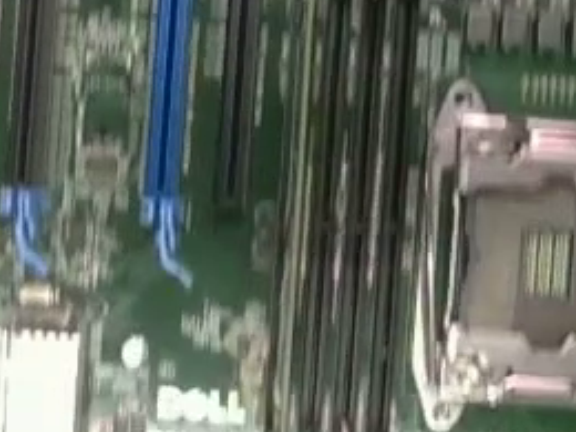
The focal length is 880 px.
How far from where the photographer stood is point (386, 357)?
264 millimetres

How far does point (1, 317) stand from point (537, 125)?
0.17 metres

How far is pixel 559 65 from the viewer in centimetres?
26.3

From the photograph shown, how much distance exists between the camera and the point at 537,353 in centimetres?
26.3

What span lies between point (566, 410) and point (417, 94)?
0.10 m

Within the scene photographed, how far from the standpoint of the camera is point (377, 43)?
0.26 m

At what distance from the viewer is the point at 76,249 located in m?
0.26

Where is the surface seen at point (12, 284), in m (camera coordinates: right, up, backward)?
(-0.083, -0.021, -0.262)

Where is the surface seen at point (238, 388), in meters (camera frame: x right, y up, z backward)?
(-0.015, -0.052, -0.264)

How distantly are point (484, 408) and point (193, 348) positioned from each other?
0.291ft

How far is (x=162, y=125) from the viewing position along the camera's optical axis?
0.836ft

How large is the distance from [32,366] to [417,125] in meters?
0.14

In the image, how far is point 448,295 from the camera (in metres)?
0.26

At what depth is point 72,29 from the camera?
259mm

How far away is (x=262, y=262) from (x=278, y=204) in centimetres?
1.8

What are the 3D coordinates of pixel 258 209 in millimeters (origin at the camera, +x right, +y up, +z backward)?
(-9, 2, -262)

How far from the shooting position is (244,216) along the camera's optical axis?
0.861 ft

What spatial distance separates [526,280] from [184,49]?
122 mm
